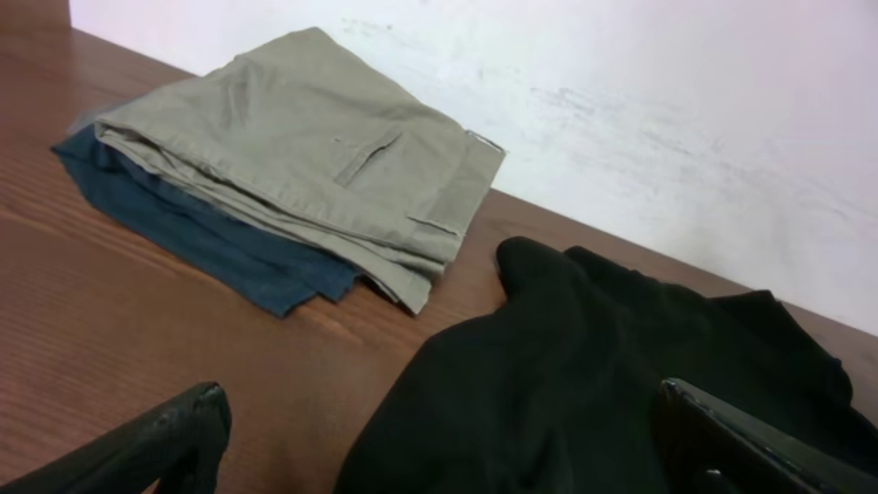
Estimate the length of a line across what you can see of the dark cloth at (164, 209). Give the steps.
Real span ≈ 22.2 cm
Edges: (52, 149), (331, 299)
Apparent span = sqrt((331 - 52)^2 + (299 - 149)^2) = 317 px
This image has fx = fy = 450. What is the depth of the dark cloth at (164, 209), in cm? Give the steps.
Distance from the camera = focal length * real span / apparent span = 450 * 22.2 / 317 = 31.5 cm
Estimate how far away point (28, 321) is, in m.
0.239
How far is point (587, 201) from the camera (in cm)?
58.9
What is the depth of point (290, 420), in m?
0.246
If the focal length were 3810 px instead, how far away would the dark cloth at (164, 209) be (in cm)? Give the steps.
Distance from the camera = focal length * real span / apparent span = 3810 * 22.2 / 317 = 266.8 cm
